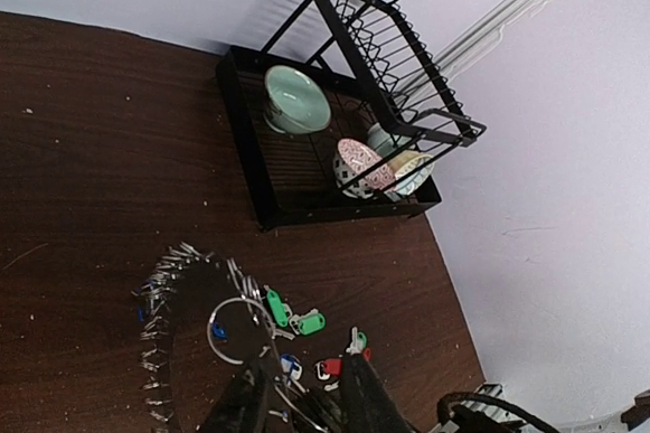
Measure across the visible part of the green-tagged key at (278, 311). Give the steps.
Physical size ≈ 5.2 cm
Endpoints: (269, 288), (285, 327)
Size in the image = √((285 - 269)² + (327 - 288)²) = 42 px
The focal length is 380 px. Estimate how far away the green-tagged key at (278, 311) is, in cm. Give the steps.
Distance = focal length · physical size / size in the image = 380 · 5.2 / 42 = 47.0 cm
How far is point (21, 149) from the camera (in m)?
0.337
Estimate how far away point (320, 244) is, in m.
0.552
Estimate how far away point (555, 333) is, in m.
0.595
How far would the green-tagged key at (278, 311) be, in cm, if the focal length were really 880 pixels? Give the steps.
Distance = focal length · physical size / size in the image = 880 · 5.2 / 42 = 109.0 cm
